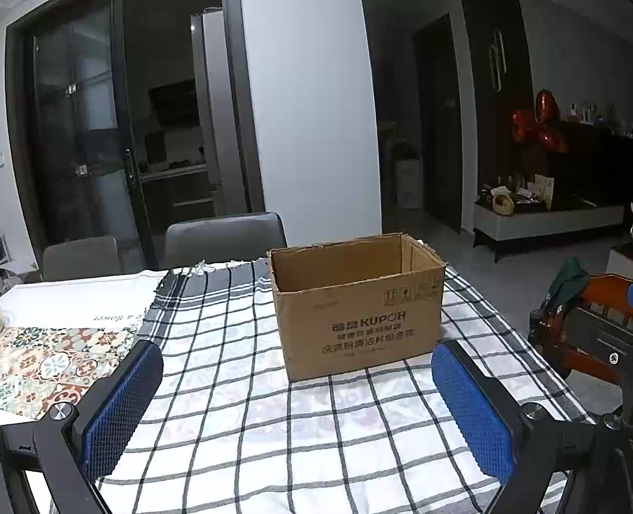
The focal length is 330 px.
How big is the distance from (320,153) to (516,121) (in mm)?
1865

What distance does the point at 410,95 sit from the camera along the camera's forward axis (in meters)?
3.413

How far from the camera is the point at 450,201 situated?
10.025 ft

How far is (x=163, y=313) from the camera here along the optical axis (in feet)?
2.152

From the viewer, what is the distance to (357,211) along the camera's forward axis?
1.676m

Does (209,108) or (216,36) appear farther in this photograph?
(209,108)

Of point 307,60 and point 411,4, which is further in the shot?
point 411,4

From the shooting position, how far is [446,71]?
2.549 meters

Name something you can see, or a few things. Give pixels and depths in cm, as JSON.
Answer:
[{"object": "checked tablecloth", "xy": [280, 420], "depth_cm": 38.6}]

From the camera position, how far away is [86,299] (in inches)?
28.91

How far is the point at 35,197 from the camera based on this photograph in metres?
1.498

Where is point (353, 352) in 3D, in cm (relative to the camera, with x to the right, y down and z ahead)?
(5.2, 13.4, 44.5)

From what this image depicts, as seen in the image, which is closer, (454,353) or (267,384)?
(454,353)

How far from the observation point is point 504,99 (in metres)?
2.168

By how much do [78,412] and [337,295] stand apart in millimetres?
351

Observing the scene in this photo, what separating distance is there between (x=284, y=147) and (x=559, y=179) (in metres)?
2.496

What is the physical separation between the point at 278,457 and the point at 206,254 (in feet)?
2.279

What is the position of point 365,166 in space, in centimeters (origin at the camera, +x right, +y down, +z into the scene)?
(25.2, -45.2, 159.0)
